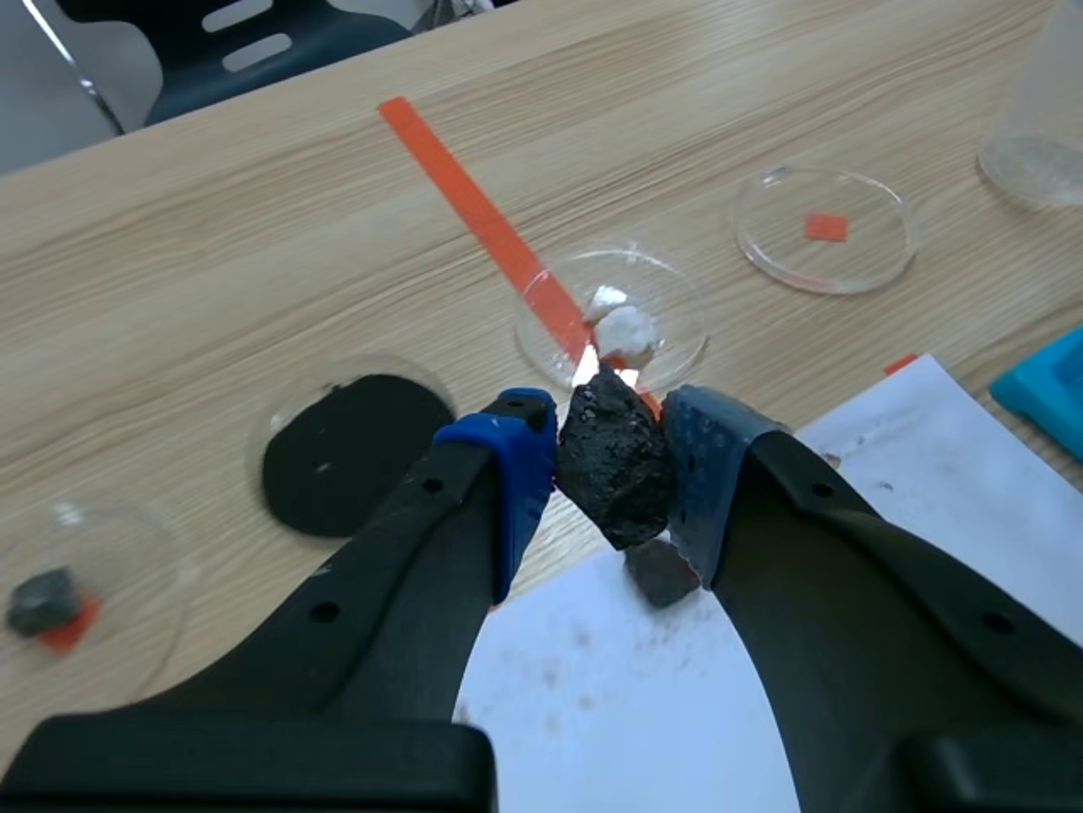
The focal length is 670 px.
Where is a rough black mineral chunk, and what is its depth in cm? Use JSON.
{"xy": [615, 470], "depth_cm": 12.7}
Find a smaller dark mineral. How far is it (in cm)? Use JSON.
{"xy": [43, 605], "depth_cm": 22.9}
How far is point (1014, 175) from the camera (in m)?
0.358
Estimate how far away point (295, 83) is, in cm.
43.5
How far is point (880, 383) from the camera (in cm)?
28.9
